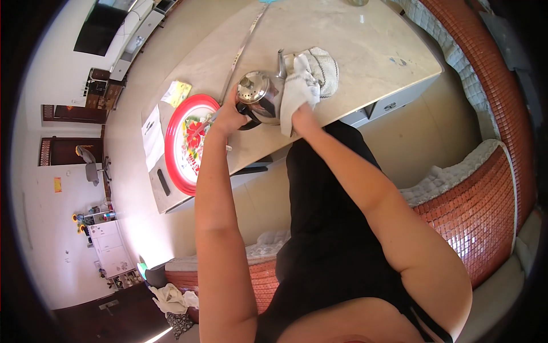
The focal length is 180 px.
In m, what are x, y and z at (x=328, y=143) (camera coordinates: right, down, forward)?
(0.104, -0.056, 0.364)

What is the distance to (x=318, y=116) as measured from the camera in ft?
1.514

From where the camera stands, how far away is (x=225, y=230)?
0.276 m

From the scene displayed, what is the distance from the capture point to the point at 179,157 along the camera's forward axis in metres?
0.679

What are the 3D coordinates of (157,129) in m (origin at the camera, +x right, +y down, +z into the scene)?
(-0.657, -0.219, 0.756)

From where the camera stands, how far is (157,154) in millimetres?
762

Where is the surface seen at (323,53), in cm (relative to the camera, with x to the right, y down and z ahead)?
(12.4, -34.1, 42.0)

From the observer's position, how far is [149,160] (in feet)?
2.620

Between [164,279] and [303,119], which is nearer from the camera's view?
[303,119]

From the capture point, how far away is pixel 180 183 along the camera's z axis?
2.157 ft

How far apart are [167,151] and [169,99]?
0.769 feet

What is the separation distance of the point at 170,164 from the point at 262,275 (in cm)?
62.1

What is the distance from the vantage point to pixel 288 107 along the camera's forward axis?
0.384 meters

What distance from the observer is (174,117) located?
2.116 feet

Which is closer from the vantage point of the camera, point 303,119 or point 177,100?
point 303,119

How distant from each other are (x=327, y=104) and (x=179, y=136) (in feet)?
2.010

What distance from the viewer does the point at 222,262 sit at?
237mm

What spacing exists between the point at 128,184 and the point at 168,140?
2.232m

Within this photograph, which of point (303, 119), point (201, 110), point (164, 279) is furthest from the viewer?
point (164, 279)

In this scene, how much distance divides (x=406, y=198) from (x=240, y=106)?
1.941 feet

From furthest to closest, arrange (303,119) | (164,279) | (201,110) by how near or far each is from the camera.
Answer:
(164,279) > (201,110) > (303,119)

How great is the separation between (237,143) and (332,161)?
13.92 inches
